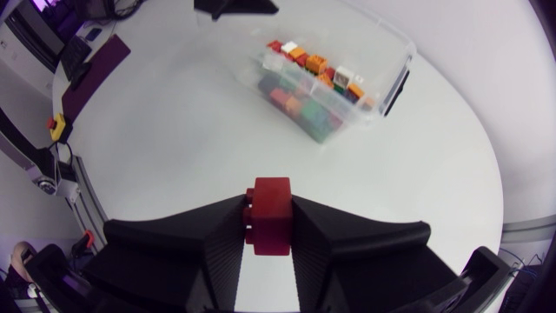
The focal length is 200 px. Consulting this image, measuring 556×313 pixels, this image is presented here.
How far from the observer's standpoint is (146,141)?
1.176ft

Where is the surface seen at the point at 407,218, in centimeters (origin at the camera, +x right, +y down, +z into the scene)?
(26.2, 13.8, 29.4)

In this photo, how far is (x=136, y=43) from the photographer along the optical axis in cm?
46.4

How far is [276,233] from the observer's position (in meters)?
0.088

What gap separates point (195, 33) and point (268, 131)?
35.9cm

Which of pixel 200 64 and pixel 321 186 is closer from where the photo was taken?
pixel 321 186

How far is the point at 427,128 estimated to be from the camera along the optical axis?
0.346 metres

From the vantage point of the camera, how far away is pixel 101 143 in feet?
1.192

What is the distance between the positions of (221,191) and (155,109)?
0.239m

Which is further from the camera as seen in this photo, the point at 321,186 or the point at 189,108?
the point at 189,108

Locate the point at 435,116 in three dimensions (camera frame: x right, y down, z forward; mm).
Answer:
(406, -75, 355)

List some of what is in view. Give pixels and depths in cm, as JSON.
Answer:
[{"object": "red brick", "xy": [270, 216], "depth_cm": 8.6}, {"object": "container", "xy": [387, 61], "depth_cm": 25.7}]

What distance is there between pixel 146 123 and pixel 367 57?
45.6 cm

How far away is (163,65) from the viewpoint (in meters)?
0.419

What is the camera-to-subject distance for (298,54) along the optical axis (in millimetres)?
366

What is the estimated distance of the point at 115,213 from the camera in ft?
1.029

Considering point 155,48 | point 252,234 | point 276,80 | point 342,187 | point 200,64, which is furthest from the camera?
point 155,48

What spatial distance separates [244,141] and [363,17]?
292 millimetres
